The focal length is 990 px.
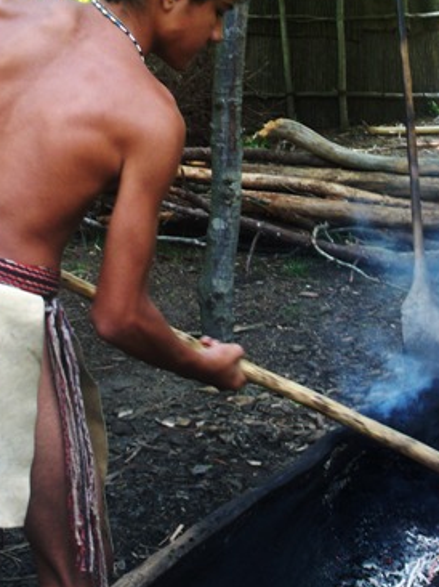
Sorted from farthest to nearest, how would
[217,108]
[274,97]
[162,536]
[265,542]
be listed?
[274,97]
[217,108]
[162,536]
[265,542]

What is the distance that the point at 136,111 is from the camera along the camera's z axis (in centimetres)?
199

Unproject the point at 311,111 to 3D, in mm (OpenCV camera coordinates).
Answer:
(1073, -2109, 11364)

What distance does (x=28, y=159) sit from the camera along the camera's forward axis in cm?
202

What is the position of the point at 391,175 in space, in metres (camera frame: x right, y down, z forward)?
(1.28, -0.88, 7.36)

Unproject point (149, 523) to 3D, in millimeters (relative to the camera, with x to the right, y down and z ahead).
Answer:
(-247, 798, 3626)

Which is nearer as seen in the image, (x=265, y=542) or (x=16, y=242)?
(x=16, y=242)

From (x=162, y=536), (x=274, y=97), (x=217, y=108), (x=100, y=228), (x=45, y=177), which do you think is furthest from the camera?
(x=274, y=97)

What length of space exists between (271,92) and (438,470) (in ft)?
28.7

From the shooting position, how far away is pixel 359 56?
37.5 feet

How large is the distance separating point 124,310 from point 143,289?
58 mm

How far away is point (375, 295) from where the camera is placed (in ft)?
20.5

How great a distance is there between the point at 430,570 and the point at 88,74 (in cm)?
184

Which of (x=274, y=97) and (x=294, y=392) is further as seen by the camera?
(x=274, y=97)

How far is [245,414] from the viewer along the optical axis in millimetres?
4579

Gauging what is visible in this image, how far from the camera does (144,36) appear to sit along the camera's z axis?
7.36ft

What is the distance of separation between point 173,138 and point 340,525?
1490 mm

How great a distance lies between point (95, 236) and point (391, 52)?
18.7 ft

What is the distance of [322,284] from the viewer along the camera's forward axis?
21.3ft

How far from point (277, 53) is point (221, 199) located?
269 inches

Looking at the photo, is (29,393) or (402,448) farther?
(402,448)

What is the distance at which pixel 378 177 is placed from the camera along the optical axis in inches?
285

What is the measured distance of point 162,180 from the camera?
2005 millimetres
